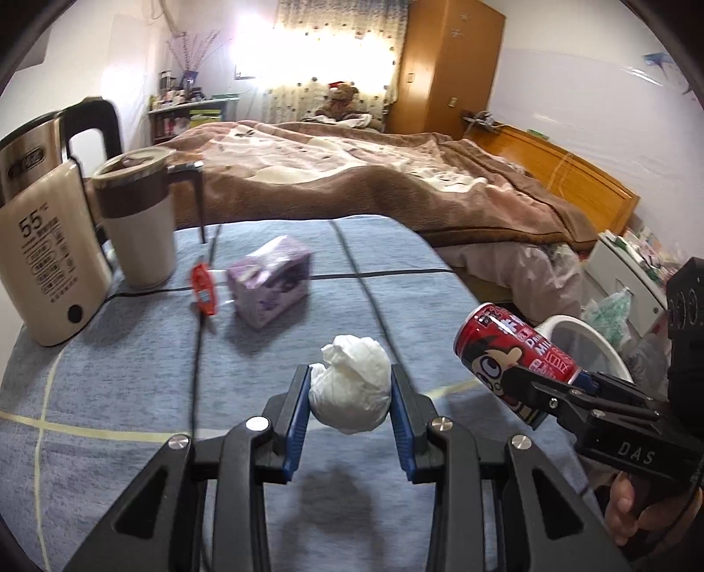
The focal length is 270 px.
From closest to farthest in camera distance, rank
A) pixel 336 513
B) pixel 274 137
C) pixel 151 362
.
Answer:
pixel 336 513 < pixel 151 362 < pixel 274 137

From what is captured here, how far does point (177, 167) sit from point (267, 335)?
0.604ft

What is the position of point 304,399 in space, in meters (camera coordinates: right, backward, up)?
(-0.017, -0.098, -0.037)

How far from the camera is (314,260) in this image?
0.300m

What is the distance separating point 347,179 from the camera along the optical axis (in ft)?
1.711

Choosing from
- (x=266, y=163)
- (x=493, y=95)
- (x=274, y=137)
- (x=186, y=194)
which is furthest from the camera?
(x=493, y=95)

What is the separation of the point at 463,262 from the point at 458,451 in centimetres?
59.5

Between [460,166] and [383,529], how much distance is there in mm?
1599

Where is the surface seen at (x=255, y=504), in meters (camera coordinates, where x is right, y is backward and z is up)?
(-0.021, -0.046, -0.046)

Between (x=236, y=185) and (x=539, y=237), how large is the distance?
818 millimetres

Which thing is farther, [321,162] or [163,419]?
[321,162]

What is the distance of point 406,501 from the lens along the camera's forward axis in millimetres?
132

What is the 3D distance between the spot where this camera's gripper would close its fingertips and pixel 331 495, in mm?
81

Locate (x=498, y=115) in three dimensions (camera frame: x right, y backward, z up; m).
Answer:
(1.154, -1.457, 1.436)

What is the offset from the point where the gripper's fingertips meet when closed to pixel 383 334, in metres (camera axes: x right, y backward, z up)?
(0.031, -0.104, 0.007)

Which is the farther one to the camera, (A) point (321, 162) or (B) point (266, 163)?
(A) point (321, 162)

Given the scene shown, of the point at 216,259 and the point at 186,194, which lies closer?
the point at 216,259

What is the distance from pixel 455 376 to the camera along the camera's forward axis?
0.209 meters

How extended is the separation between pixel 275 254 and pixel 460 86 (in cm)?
219.9

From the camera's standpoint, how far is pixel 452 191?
801 millimetres

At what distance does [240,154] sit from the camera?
2.637 feet

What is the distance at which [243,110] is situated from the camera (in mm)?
1866

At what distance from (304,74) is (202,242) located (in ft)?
8.246

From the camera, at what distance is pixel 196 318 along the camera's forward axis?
0.214 m

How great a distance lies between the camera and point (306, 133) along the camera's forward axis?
1.364 metres

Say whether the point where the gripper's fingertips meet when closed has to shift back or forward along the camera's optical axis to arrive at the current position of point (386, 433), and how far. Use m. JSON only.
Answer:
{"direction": "forward", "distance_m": 0.036}

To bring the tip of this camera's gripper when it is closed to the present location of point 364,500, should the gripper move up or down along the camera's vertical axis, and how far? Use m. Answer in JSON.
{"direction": "down", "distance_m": 0.084}
